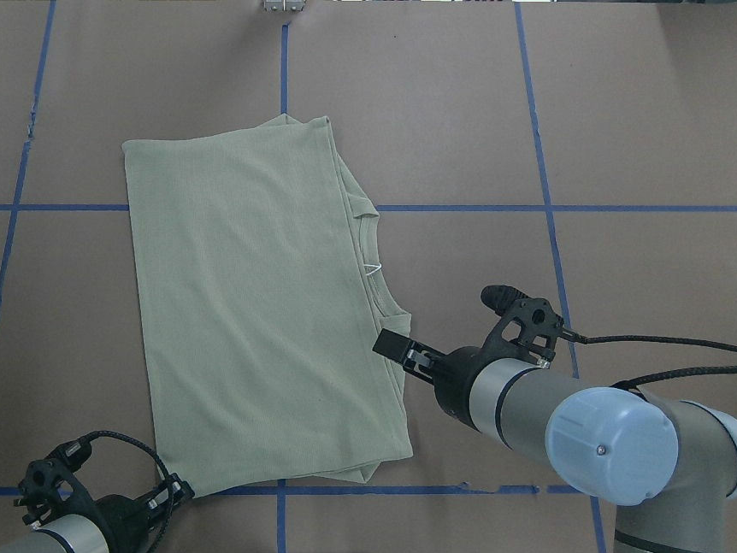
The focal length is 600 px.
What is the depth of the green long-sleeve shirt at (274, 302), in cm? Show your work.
Real size: about 52.8 cm
Edge pixels: (254, 124), (293, 480)
Size in pixels = sqrt((293 - 254)^2 + (480 - 124)^2) = 358 px
Depth = focal length * real size / size in pixels = 600 * 52.8 / 358 = 88.5 cm
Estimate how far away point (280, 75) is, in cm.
98.5
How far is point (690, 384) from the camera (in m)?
0.82
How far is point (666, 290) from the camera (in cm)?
85.7
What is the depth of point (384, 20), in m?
1.03
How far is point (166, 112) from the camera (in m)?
0.96
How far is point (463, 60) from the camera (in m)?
1.00
